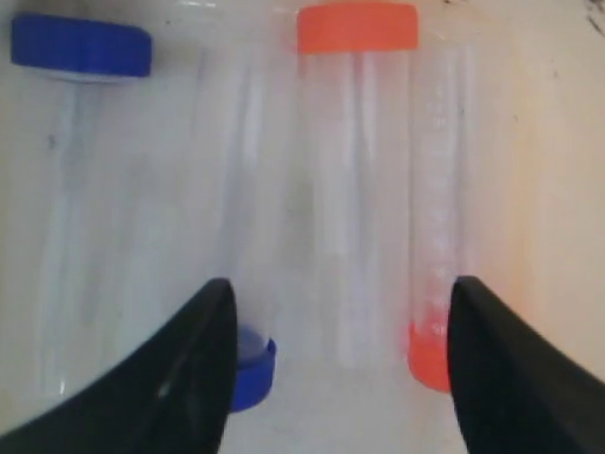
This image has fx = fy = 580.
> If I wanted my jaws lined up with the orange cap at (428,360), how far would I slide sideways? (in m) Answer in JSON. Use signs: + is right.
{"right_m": 0.027}
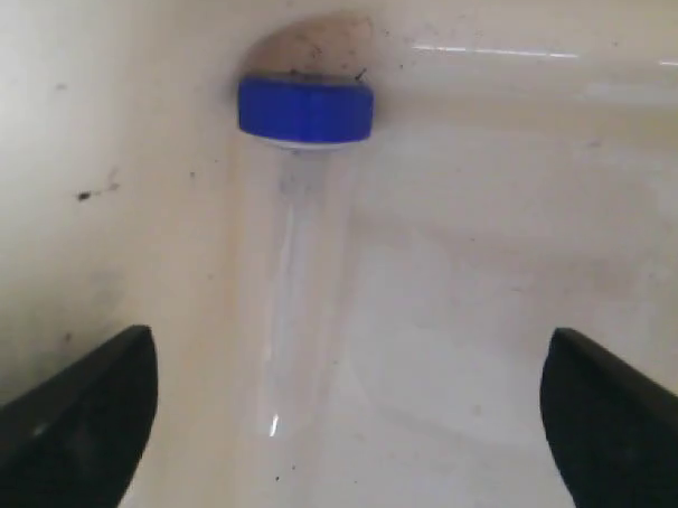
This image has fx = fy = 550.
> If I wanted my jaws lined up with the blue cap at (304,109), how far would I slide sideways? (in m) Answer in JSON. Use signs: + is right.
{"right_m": -0.011}
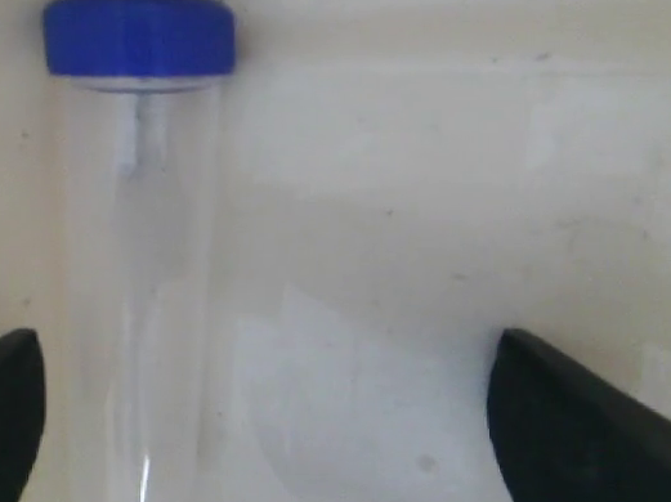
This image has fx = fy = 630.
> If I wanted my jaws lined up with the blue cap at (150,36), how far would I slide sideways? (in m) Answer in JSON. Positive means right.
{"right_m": -0.018}
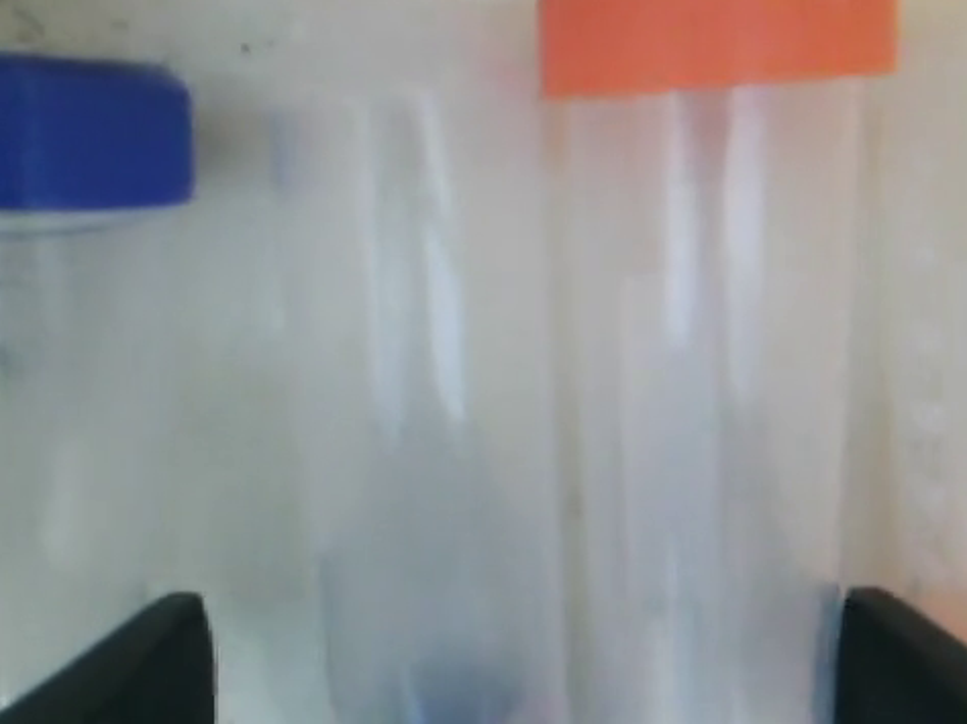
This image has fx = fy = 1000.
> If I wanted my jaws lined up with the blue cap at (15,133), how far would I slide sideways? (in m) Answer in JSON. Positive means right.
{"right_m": -0.042}
